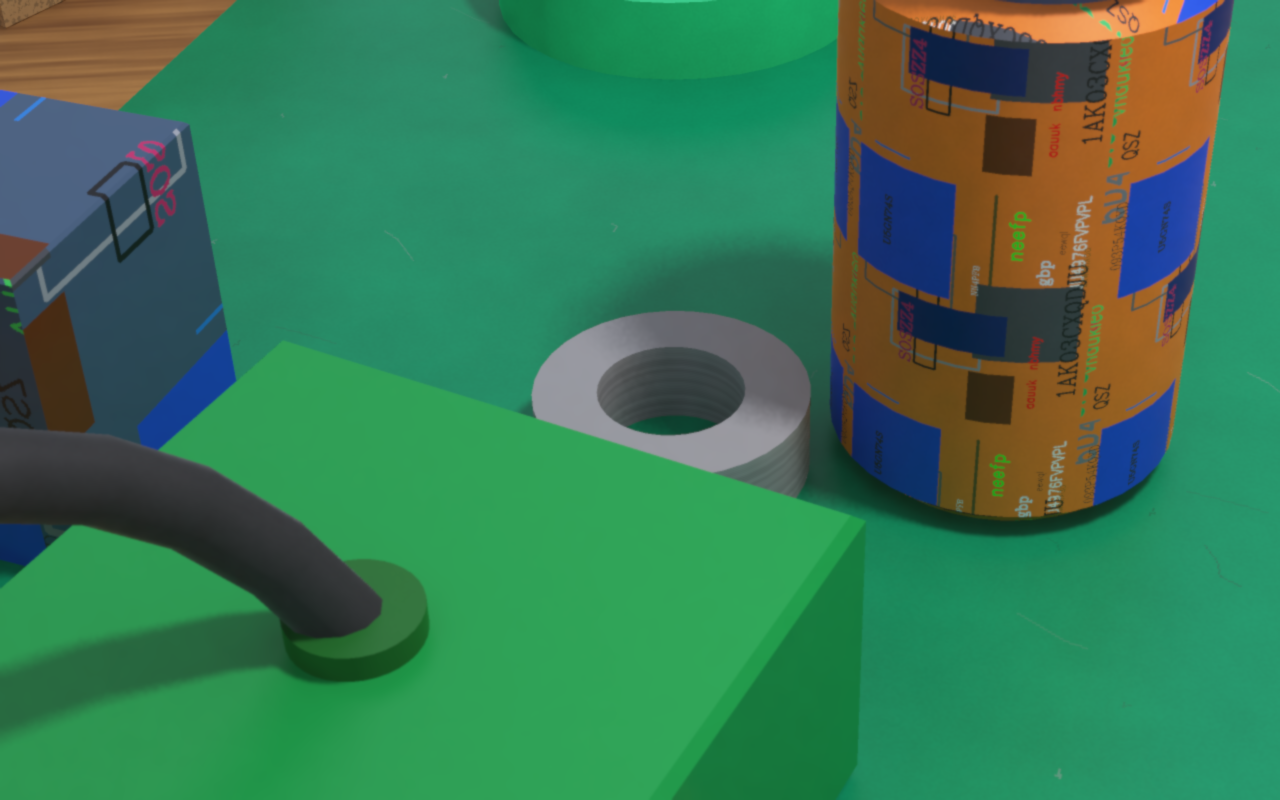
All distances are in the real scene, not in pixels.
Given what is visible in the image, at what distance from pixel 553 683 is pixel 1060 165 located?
0.462 ft

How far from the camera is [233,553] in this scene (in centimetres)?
31.8

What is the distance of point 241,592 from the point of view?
0.350m

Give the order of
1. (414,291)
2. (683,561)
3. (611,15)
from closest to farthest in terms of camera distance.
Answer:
(683,561)
(414,291)
(611,15)

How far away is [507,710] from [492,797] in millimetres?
18

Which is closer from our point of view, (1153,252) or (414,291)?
(1153,252)

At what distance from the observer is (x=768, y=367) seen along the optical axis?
18.46 inches

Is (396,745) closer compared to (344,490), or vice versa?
(396,745)

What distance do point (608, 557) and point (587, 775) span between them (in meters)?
0.048

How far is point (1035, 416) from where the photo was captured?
0.430 m

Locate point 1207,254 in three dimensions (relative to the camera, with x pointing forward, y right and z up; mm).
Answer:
(533, 140, 36)

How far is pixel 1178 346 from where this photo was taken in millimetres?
443

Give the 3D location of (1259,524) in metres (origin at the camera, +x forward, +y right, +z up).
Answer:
(0.451, 0.129, -0.026)

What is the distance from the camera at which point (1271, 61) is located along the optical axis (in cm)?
61.1

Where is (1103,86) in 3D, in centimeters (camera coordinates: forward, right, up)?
(38.7, 8.3, 5.6)

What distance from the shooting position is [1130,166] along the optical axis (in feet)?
1.309

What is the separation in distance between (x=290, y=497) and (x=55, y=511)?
0.080m

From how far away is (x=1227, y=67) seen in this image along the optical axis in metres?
0.609

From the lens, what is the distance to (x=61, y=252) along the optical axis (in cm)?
41.7

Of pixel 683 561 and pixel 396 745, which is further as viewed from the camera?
pixel 683 561

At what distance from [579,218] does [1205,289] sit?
0.158 metres

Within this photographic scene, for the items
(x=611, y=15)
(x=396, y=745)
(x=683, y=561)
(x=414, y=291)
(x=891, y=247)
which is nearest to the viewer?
(x=396, y=745)

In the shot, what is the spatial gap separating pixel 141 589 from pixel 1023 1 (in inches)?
7.20
